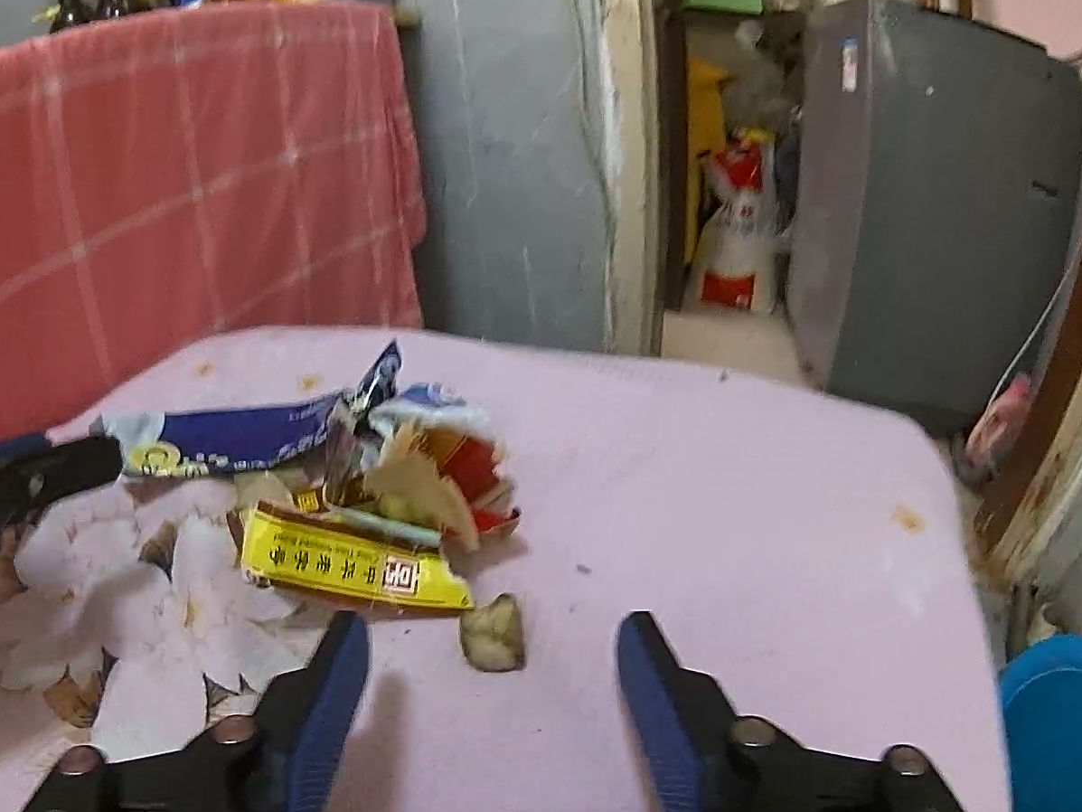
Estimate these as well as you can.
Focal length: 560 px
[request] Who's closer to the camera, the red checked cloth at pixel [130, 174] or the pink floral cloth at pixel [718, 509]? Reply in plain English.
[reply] Measured from the camera, the closer of the red checked cloth at pixel [130, 174] and the pink floral cloth at pixel [718, 509] is the pink floral cloth.
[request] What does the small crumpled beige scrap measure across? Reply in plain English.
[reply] The estimated width of the small crumpled beige scrap is 17 millimeters.
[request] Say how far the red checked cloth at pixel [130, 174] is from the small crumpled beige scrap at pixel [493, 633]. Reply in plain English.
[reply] The 3D distance between the red checked cloth at pixel [130, 174] and the small crumpled beige scrap comes to 346 millimeters.
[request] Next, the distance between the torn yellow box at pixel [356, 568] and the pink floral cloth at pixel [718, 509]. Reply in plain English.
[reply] The actual distance between the torn yellow box and the pink floral cloth at pixel [718, 509] is close to 116 millimeters.
